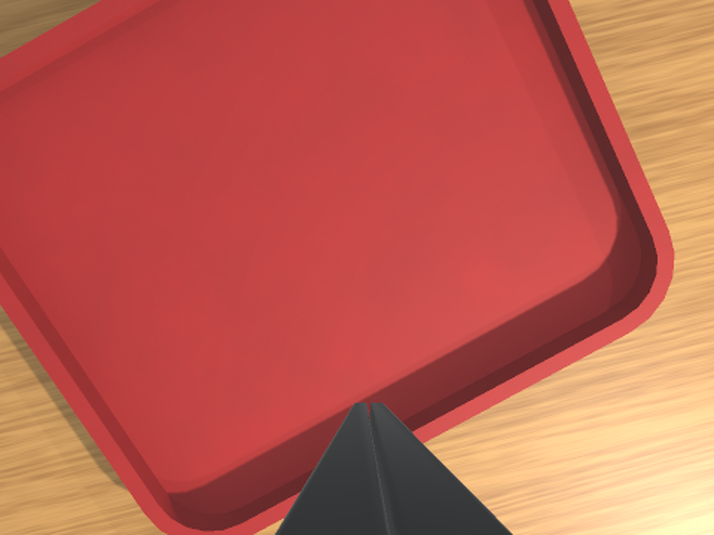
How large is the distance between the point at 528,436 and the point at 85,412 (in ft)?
0.666

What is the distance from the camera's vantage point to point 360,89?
0.299 meters

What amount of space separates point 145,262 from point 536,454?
0.204 metres

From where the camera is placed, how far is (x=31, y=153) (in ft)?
0.952

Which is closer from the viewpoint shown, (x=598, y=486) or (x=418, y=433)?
(x=418, y=433)

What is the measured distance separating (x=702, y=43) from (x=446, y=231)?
136 mm

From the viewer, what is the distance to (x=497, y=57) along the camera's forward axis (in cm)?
30.3

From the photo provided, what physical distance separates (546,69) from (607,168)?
5.2cm

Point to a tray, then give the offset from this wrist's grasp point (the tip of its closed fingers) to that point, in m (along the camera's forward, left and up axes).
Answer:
[293, 225], offset (0.164, 0.030, 0.048)

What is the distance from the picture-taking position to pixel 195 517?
32.6 centimetres

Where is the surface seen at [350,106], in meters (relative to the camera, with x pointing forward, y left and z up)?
(0.300, 0.003, 0.068)

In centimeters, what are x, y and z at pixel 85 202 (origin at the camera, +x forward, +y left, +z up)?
(29.7, 11.4, 2.7)

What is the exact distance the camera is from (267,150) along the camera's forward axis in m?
0.300

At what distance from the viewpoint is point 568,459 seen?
1.146 ft

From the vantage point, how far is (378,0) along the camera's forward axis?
29.3cm

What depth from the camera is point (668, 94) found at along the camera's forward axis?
1.040 ft

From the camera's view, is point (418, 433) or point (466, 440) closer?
point (418, 433)
